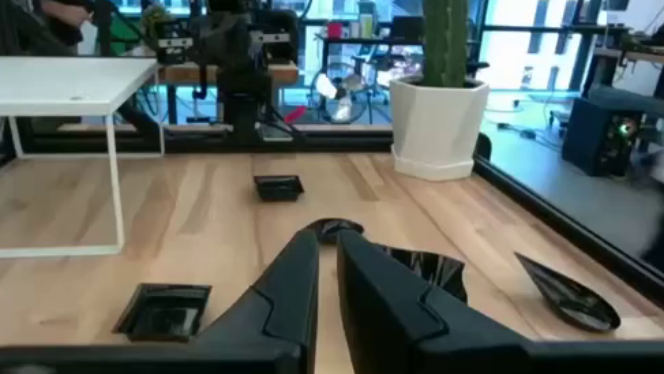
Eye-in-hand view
what is distance between point (637,131) and point (461,332)
In centimeters, please. Digits only.
381.1
Please report the distance between the lens and point (87,247). In centimeters, please. Digits only.
43.0
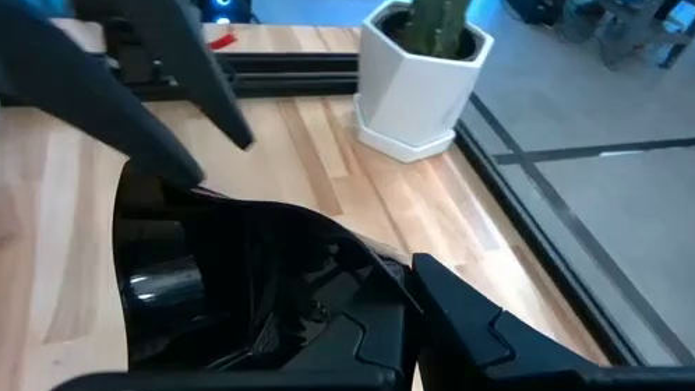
what is distance between point (159,210) and point (666,252)
In centimeters, please. Digits only.
218.2
Please report the distance between the lens and point (666,252). In centimeters, please. Digits only.
180.8
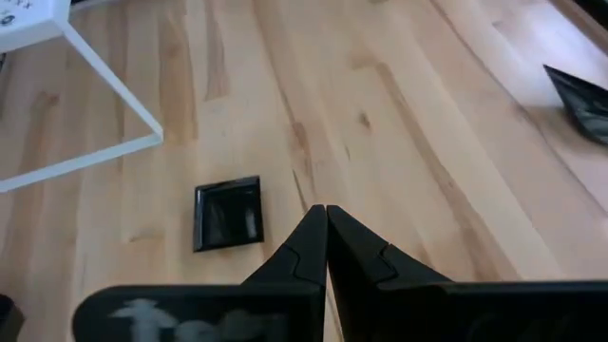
what is distance between point (409,204) and point (389,106)
In centimeters, please. Digits only.
10.7
Please report the distance between the lens and point (178,224). In centimeters, please. Digits only.
28.9
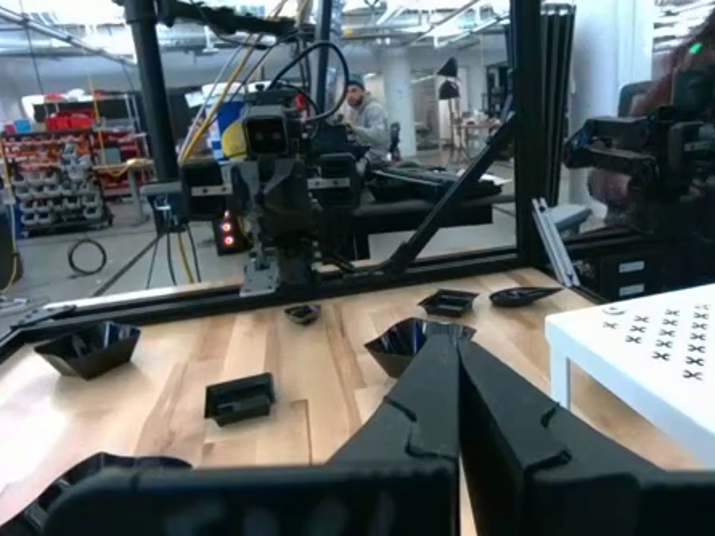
what is distance between point (110,206) and point (344,158)
In centimeters, please. Digits only.
389.1
Please report the distance between the lens and point (344,158). In centimeters, please. Digits only.
60.0
